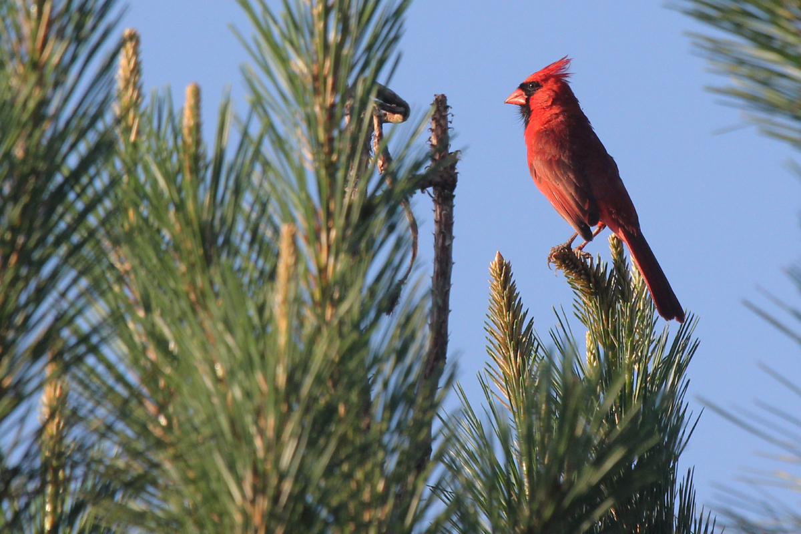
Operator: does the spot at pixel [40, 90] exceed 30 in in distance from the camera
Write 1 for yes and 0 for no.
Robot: 0
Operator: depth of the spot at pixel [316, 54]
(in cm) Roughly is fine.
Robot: 41 cm
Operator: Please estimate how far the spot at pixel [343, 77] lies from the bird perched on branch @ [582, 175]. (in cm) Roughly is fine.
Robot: 51 cm
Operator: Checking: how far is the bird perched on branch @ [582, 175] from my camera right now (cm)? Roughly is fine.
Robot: 90 cm
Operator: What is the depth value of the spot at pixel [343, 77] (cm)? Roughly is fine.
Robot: 41 cm
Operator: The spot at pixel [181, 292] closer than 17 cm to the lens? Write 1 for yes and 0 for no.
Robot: 0
